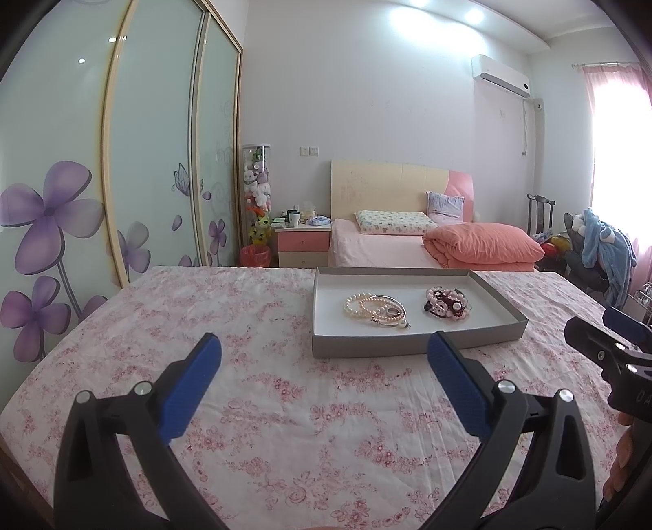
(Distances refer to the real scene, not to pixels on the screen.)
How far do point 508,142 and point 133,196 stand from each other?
343.7cm

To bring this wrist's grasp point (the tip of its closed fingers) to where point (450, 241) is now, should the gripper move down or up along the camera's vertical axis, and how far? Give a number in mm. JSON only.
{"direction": "up", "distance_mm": 171}

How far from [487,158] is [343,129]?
1.627 meters

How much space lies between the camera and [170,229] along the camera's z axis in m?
1.183

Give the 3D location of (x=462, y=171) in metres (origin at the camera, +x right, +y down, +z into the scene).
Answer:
(1.443, -1.000, 2.217)

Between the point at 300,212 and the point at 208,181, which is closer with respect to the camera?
the point at 208,181

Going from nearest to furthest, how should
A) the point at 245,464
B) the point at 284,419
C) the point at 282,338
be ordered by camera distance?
the point at 245,464 → the point at 284,419 → the point at 282,338

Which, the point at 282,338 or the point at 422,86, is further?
the point at 422,86

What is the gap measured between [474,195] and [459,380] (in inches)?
112.25

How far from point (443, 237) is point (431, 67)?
1.978 metres

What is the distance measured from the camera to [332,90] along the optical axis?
6.325 feet

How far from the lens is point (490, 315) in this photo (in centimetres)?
35.9

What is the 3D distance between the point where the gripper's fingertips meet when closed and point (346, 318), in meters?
0.244

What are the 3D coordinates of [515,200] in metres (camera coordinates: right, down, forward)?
(2.324, -0.801, 2.327)

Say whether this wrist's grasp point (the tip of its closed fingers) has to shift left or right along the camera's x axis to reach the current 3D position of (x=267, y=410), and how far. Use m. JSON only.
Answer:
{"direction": "left", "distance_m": 0.056}

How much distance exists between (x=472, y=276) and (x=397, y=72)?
2411 mm

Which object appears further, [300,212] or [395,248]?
[300,212]

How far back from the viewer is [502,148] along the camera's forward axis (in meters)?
2.107

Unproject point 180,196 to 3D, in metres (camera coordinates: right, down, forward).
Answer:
(-0.851, -0.411, 1.258)

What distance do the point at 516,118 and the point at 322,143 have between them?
2.429m

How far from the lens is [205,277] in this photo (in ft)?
1.628

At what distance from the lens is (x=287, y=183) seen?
2.245 meters

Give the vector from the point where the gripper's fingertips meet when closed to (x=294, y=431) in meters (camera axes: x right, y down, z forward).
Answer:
(-0.028, 0.116, 0.061)

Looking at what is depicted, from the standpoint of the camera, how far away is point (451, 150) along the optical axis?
2140mm

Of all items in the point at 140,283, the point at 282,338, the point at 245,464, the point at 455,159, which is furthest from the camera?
the point at 455,159

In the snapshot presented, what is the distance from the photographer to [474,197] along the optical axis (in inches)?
91.19

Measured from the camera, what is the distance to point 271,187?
2.252 m
